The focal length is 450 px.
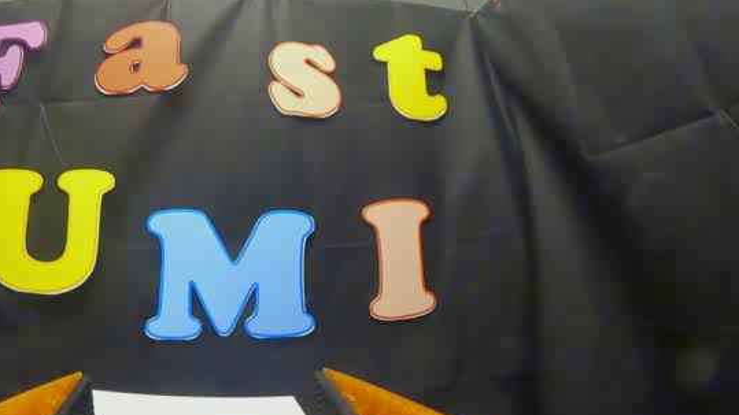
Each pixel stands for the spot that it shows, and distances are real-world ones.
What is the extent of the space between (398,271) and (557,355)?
16.65 inches

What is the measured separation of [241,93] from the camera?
3.160 ft

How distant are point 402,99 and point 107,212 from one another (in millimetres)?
760

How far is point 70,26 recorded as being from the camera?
871 millimetres

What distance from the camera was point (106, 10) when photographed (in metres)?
0.923

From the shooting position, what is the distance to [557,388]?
32.63 inches

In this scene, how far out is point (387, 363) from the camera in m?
0.895

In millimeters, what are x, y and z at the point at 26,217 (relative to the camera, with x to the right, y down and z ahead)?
(-682, 26, 714)

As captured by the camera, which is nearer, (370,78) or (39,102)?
(39,102)

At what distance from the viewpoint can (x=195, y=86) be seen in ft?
3.054

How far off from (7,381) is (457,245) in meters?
1.014

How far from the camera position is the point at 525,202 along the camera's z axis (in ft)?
3.393

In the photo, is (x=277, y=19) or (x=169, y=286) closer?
(x=169, y=286)

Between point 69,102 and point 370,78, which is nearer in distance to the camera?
point 69,102

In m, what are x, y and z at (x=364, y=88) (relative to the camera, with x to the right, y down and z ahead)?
(0.000, -0.335, 1.088)

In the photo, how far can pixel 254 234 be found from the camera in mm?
877

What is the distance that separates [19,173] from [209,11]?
26.74 inches

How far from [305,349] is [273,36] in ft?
2.807

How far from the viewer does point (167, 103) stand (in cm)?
89.8

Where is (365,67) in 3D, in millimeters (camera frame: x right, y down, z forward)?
(8, -405, 1112)

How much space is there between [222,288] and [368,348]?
13.09 inches
